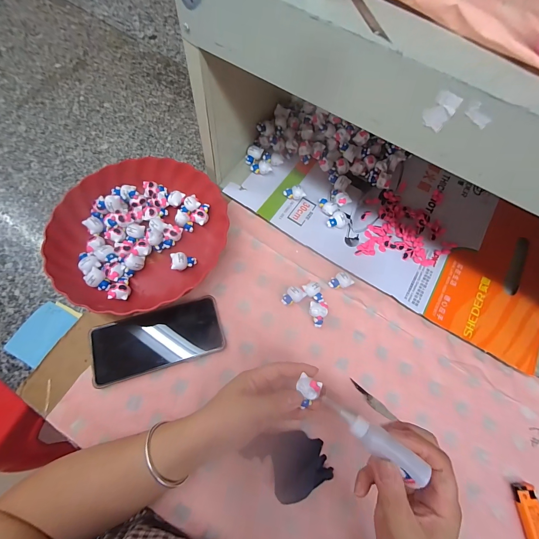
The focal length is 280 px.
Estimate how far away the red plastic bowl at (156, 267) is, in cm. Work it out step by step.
Edges: (43, 236), (227, 236)
Actual size across the view ≈ 27.3 cm
Size in pixels = 227 − 43 = 184 px
Depth = focal length × actual size / size in pixels = 280 × 27.3 / 184 = 41.5 cm
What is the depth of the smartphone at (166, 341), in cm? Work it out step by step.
Edges: (91, 360), (219, 319)
Actual size across the view ≈ 18.1 cm
Size in pixels = √((219 − 91)² + (360 − 319)²) = 134 px
Depth = focal length × actual size / size in pixels = 280 × 18.1 / 134 = 37.8 cm
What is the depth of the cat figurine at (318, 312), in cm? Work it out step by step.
Edges: (318, 302), (318, 327)
Actual size across the view ≈ 3.7 cm
Size in pixels = 327 − 302 = 25 px
Depth = focal length × actual size / size in pixels = 280 × 3.7 / 25 = 41.4 cm
